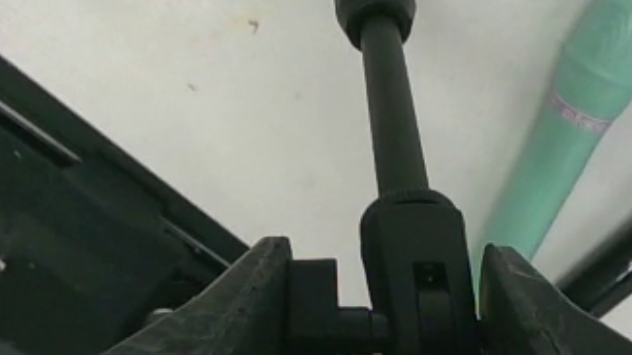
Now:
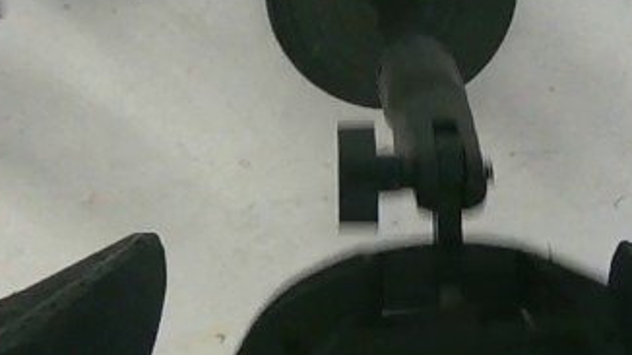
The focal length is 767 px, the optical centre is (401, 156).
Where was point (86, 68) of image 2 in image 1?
out of view
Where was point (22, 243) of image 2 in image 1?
out of view
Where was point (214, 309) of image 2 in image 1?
out of view
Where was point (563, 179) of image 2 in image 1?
out of view
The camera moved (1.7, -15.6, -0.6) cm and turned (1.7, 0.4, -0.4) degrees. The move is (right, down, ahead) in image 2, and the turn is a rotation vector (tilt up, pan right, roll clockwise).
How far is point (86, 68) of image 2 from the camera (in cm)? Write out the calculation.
Same point in image 1: out of view, so can't triangulate
Depth ≈ 34.1 cm
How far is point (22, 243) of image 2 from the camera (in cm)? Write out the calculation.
Same point in image 1: out of view, so can't triangulate
Depth ≈ 37.7 cm
